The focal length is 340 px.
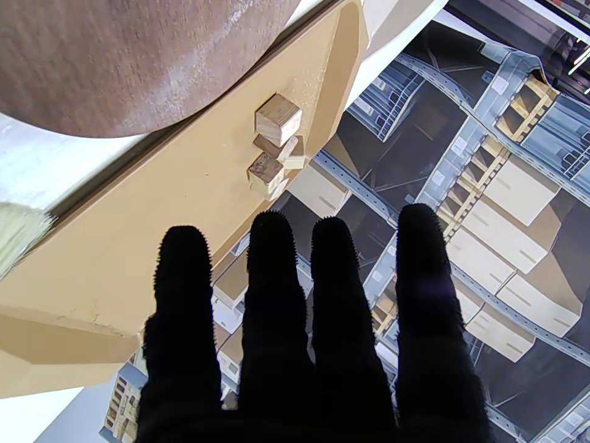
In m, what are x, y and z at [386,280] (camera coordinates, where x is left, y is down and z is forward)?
(-0.176, 0.114, 0.648)

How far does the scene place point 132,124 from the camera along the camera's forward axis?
0.533ft

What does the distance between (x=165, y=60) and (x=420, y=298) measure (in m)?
0.149

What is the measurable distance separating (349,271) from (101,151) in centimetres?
14.8

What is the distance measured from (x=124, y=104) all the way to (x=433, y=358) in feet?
0.516

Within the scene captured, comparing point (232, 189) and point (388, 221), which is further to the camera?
point (388, 221)

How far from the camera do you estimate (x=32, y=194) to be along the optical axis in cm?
15.6

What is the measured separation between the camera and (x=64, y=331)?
0.240m

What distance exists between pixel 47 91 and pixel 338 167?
1.952 feet

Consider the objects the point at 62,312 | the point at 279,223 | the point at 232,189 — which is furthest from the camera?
the point at 232,189

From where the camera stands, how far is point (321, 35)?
0.307 m

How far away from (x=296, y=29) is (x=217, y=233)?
0.786 ft

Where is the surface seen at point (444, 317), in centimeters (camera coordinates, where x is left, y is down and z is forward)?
(-4.2, 2.7, 9.6)

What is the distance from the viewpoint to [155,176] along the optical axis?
0.737ft

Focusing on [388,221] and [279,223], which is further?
[388,221]

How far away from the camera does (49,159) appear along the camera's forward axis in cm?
15.3

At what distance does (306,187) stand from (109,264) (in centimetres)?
47.0

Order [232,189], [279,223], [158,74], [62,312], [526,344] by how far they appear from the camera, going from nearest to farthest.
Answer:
[279,223] < [158,74] < [62,312] < [232,189] < [526,344]

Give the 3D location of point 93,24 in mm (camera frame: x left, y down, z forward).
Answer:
(72, -70, 116)

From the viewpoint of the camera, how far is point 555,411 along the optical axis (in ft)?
1.993

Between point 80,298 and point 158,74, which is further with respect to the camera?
point 80,298

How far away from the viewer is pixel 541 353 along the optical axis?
628mm

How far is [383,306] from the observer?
0.642 meters
